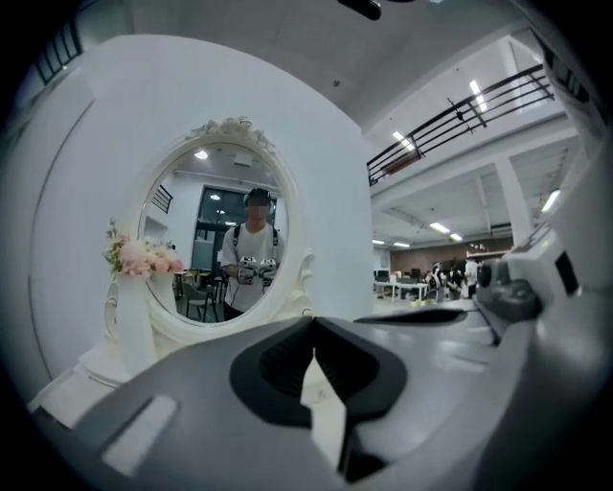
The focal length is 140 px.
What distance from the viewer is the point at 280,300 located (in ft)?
1.300

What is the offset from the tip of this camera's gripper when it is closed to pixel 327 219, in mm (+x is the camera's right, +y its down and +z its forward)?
(56, -150, 423)

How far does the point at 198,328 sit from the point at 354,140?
1.108 metres

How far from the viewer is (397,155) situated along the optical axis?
2.535 m

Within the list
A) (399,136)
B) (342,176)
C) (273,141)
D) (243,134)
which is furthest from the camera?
(399,136)

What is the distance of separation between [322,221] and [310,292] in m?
0.255

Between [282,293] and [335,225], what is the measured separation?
1.048 feet

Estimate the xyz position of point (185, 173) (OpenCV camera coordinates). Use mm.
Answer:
(-401, -231, 351)

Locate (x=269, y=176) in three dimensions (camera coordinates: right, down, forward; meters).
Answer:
(-0.141, -0.237, 0.467)

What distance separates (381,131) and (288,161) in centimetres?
476.5

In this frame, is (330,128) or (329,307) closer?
(329,307)

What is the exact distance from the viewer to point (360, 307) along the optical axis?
0.575 metres

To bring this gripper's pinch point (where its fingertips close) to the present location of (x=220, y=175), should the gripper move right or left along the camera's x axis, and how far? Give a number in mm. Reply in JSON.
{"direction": "left", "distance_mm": 304}

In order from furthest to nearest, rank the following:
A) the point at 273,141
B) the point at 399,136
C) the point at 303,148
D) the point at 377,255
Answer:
the point at 377,255, the point at 399,136, the point at 303,148, the point at 273,141

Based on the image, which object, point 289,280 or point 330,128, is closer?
point 289,280

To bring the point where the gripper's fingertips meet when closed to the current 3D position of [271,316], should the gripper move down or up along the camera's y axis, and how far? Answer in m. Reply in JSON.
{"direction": "down", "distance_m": 0.152}

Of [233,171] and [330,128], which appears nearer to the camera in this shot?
[233,171]

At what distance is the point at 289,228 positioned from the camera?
1.524 feet

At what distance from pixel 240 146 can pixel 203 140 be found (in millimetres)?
127

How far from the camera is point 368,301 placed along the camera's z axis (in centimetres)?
60.8

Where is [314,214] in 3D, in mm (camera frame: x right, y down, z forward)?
(16, -108, 503)

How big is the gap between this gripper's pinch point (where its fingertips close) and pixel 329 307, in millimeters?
419

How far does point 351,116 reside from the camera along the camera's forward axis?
3128mm

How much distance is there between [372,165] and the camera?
3.168 metres

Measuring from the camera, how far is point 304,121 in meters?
0.540

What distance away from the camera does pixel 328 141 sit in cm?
60.0

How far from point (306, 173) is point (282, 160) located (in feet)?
0.337
